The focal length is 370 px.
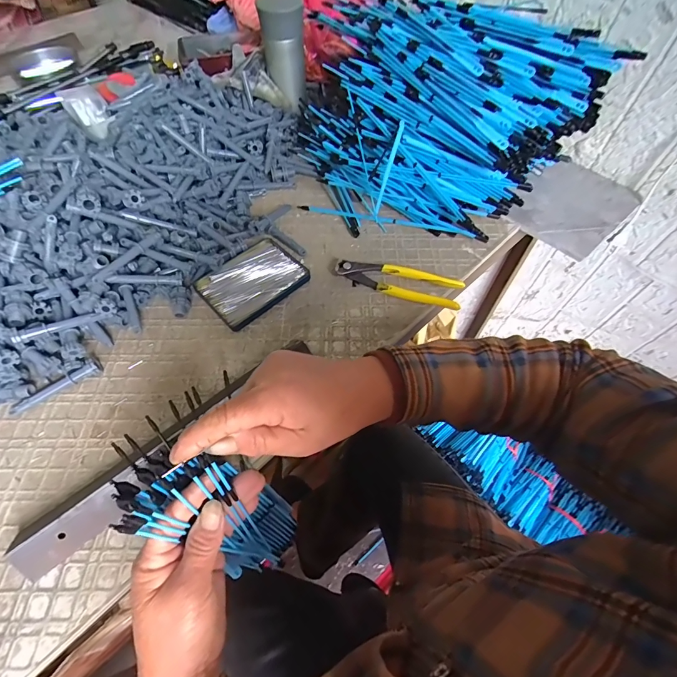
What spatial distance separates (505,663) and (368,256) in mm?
435

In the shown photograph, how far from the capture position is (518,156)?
455 millimetres

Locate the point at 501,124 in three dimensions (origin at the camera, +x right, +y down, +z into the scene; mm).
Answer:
(197, -258, 441)

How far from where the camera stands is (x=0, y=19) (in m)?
0.954

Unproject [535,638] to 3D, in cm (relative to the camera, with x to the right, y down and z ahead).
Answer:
(10.9, 16.5, 20.1)

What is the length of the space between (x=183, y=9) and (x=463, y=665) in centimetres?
130.8

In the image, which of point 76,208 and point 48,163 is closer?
point 76,208

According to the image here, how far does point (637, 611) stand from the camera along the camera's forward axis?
17.2 centimetres

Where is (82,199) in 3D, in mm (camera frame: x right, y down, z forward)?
(-303, -165, 433)

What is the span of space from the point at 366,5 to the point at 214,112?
277mm

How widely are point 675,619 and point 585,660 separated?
4.5 centimetres

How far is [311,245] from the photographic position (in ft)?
1.728

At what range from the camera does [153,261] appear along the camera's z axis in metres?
0.472

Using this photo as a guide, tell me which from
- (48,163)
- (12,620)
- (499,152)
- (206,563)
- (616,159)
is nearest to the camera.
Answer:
(206,563)

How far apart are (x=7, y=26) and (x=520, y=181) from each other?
135.6 cm

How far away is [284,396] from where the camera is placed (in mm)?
220

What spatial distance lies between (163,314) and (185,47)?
60.1 cm

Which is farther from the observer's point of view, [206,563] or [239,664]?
[239,664]

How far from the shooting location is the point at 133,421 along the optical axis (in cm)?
39.0

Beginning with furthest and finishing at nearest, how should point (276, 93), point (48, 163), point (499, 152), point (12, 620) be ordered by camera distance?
point (276, 93) > point (48, 163) > point (499, 152) > point (12, 620)

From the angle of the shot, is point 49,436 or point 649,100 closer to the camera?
point 49,436

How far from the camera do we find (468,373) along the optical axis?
27.8 cm

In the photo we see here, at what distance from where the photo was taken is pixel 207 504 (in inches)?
10.13
